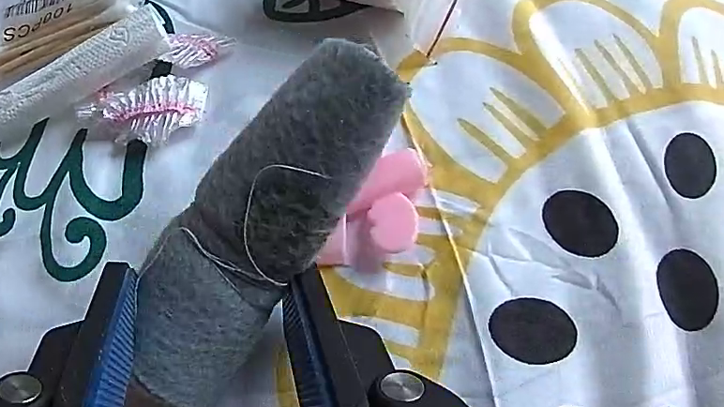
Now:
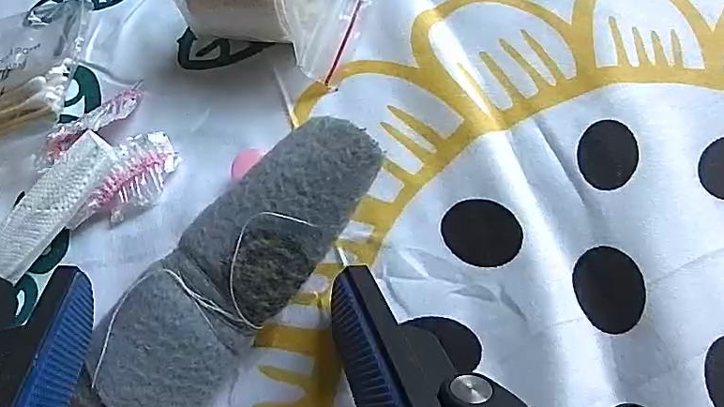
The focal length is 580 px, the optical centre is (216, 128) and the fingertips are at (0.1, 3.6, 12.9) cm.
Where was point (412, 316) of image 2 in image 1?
[513, 296]
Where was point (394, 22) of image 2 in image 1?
[495, 6]
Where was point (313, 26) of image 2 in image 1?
out of view
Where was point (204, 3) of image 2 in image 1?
out of view
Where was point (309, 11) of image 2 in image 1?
out of view
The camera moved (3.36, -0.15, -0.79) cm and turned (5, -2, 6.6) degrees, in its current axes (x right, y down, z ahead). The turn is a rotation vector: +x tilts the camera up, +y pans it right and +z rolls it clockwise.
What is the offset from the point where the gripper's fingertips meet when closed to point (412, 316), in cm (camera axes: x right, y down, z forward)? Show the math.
Match in image 1: (513, 296)
Lens distortion: too large to triangulate
Depth by eye ≈ 11.7 cm
Right of the camera ≈ 4.3 cm
Down from the camera ≈ 4.1 cm
From the fingertips = (right, down, depth) - fingertips = (4.3, 4.1, 11.7) - (0.1, 3.6, 12.9) = (4.2, 0.5, -1.2) cm
Between the fingers? maybe
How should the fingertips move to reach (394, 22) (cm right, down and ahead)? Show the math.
Match in image 1: (495, 6)
Lens distortion: too large to triangulate
Depth by eye ≈ 17.4 cm
Right of the camera ≈ 5.6 cm
Down from the camera ≈ -3.3 cm
From the fingertips = (right, down, depth) - fingertips = (5.6, -3.3, 17.4) - (0.1, 3.6, 12.9) = (5.5, -6.9, 4.5) cm
Between the fingers? no
